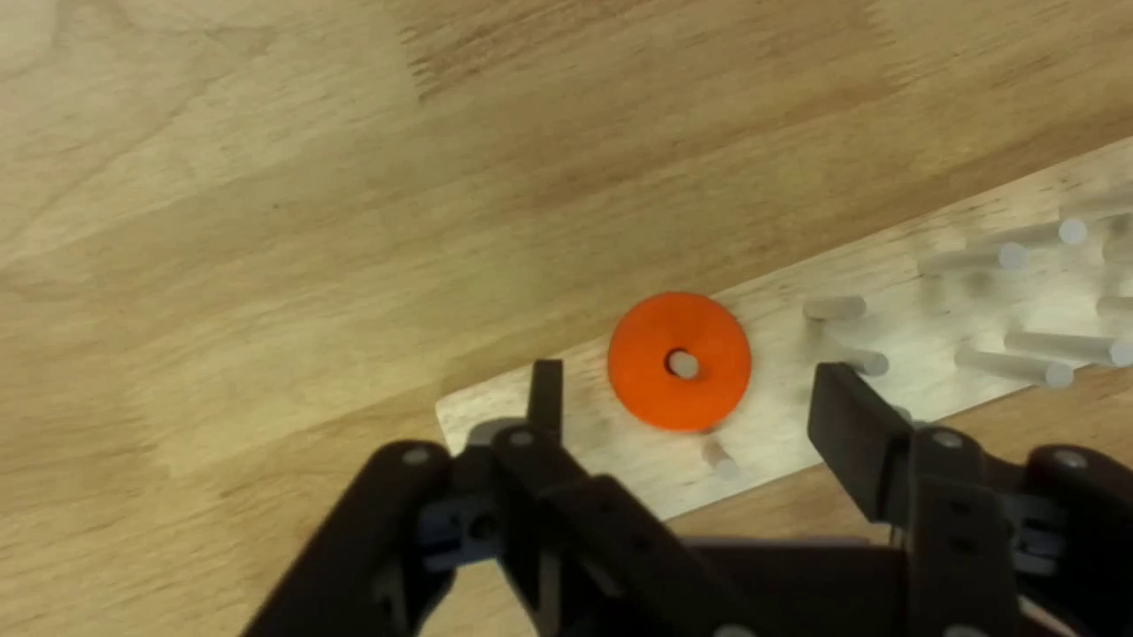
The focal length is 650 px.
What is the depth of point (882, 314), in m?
0.186
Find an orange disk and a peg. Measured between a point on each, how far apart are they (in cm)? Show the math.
Orange disk: at (678, 321), depth ≈ 18.1 cm
Peg: at (1040, 372), depth ≈ 16.4 cm
Gap in the image plane ≈ 8.9 cm
Depth gap = 18.1 − 16.4 = 1.7 cm
Total distance = √(gap in the image plane² + depth gap²) = √(8.9² + 1.7²) = 9.1 cm
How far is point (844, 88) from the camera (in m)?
0.187
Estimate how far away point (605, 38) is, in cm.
18.8
